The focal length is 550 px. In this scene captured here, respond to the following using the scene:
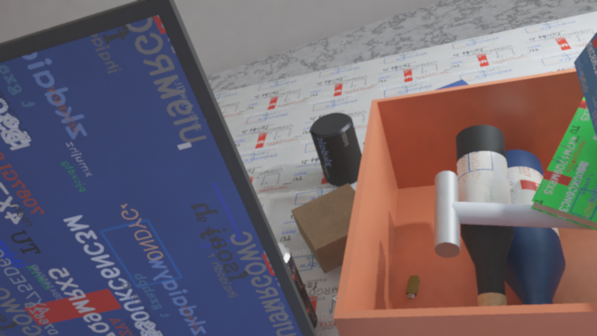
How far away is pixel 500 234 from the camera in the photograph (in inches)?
24.50

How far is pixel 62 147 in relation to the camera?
0.35 metres

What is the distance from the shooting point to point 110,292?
1.410 ft

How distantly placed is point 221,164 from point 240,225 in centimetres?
5.3

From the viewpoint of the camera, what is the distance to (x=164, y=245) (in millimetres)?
402

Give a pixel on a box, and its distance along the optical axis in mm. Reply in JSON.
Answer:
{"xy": [326, 225], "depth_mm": 811}

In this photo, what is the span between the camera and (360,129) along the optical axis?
1.09m

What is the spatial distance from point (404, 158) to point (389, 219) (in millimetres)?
116

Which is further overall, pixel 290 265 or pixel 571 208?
pixel 290 265

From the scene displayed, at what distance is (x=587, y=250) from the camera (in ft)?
2.29

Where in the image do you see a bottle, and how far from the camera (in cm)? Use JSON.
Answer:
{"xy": [490, 188], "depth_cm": 64.8}

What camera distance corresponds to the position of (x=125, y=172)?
1.197 feet

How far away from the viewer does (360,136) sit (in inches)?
42.23

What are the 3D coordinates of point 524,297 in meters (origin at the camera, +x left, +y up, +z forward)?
(-0.252, -0.145, 0.615)

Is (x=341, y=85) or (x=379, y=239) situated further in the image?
(x=341, y=85)

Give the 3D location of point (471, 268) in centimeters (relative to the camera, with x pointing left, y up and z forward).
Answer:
(-22.9, -13.3, 72.9)

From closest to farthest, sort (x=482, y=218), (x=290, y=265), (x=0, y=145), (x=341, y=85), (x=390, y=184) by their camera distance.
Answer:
(x=0, y=145) < (x=482, y=218) < (x=290, y=265) < (x=390, y=184) < (x=341, y=85)

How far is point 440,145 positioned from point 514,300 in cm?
26.1

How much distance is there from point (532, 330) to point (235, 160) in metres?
0.30

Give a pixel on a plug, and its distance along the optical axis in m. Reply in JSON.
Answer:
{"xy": [412, 287], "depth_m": 0.725}

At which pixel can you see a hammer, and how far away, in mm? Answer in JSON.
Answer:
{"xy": [480, 215], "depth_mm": 610}
